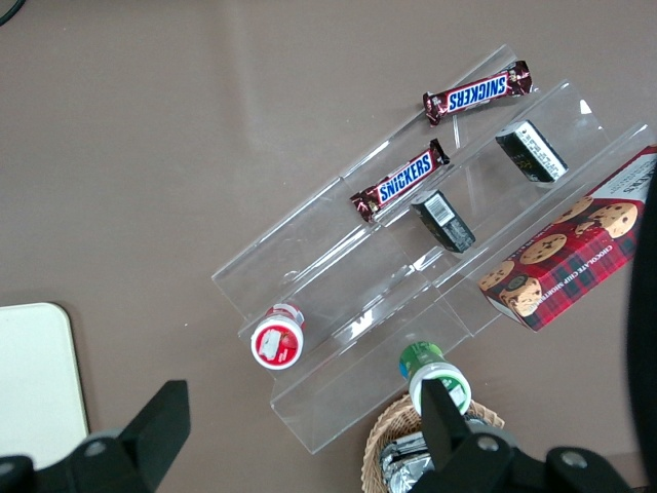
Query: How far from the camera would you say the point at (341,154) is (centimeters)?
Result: 57.9 cm
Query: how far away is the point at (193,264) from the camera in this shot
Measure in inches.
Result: 23.2 in
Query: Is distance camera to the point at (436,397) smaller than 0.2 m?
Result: yes
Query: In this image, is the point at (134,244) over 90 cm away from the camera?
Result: no
